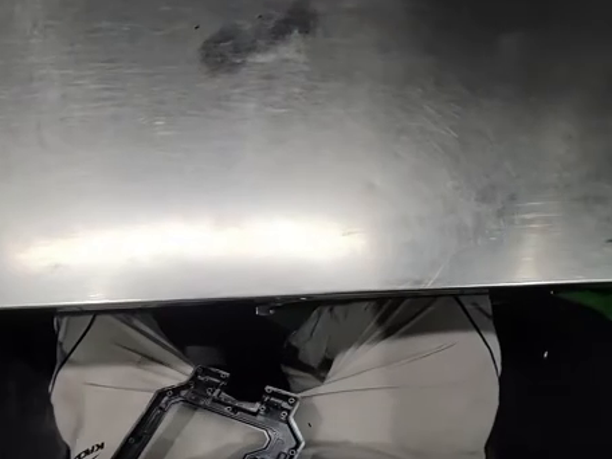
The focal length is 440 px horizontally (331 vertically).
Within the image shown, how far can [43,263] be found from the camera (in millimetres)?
260

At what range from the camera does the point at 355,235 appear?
0.29 m

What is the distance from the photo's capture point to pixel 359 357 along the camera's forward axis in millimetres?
420

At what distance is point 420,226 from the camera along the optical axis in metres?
0.30

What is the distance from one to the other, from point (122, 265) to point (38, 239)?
0.06 m

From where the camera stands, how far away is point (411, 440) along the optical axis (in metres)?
0.36

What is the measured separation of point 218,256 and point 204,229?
0.97 inches

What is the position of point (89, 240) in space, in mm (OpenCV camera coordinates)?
(-135, 10, 269)

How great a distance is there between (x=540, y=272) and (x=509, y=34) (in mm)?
215

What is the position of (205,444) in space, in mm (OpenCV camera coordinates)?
(-97, 270, 366)

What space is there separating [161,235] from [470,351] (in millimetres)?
319

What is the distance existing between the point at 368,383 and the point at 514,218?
234mm

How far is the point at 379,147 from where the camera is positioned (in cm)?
31.4

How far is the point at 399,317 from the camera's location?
418mm

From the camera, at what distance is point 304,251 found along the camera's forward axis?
28.3cm

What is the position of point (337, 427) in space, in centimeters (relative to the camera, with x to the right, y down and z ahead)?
(3.1, 24.4, 37.1)

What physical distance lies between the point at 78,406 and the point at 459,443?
387mm

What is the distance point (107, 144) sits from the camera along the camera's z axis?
11.63 inches

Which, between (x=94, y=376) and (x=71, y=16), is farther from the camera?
(x=94, y=376)
